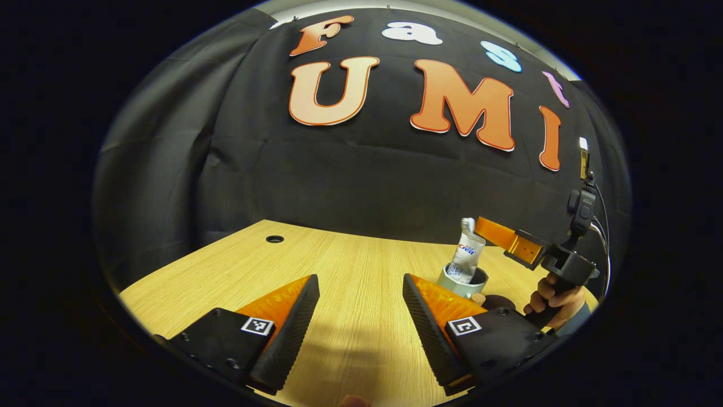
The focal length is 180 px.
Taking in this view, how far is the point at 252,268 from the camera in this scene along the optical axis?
1.064ft

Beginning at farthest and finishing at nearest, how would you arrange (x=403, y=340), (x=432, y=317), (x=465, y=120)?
1. (x=465, y=120)
2. (x=403, y=340)
3. (x=432, y=317)

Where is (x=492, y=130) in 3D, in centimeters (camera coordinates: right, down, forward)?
(44.0, -28.9, 42.8)

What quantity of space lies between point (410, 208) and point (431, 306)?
0.497 meters

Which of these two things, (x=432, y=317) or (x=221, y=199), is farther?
(x=221, y=199)

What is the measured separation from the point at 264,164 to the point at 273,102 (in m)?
0.292

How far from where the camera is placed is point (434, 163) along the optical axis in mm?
512

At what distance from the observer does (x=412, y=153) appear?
0.516 m

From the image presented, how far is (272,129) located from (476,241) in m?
0.729

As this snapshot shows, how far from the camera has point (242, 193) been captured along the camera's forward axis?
633mm

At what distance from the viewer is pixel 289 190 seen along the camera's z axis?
2.057 feet

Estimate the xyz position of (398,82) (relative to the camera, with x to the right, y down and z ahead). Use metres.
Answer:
(0.126, -0.459, 0.448)

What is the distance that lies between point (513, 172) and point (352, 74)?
0.681 m

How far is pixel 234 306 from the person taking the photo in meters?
0.194

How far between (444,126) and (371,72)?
0.322 metres

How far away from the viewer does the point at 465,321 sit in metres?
0.061

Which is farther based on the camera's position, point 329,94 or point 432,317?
point 329,94

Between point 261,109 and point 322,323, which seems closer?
point 322,323

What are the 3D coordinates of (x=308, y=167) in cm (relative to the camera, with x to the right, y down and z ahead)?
(-17.5, -15.3, 59.0)

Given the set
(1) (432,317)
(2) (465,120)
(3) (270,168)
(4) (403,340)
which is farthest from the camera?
(3) (270,168)

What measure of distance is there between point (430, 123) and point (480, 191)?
301 millimetres

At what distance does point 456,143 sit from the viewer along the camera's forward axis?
18.81 inches

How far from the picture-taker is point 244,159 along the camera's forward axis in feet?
1.966
